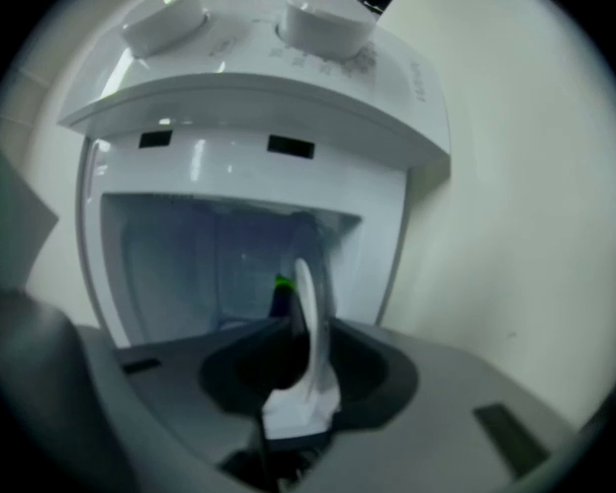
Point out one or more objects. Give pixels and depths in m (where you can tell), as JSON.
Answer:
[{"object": "eggplant", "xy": [280, 295]}, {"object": "white microwave", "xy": [254, 112], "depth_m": 0.054}]

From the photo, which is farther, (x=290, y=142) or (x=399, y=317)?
(x=399, y=317)

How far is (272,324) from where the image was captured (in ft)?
0.279

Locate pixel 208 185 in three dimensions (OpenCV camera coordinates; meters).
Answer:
(-0.050, -0.031, 0.066)

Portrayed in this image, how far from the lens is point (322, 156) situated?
0.246 ft

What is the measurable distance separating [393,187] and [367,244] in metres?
0.041

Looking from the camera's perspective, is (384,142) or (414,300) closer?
(384,142)

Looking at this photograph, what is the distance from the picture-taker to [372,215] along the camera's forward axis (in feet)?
0.290

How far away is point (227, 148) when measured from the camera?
2.50 inches

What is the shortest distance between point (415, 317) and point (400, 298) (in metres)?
0.019

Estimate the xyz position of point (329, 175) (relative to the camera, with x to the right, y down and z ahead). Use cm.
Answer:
(1.2, -3.9, 7.8)

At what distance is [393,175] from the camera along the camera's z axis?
85 millimetres

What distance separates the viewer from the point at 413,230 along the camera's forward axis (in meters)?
0.096

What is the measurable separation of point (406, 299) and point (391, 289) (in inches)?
0.52

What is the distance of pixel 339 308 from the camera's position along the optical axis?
113 millimetres

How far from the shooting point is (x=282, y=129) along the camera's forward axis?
2.57 inches

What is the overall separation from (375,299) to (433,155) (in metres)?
0.101
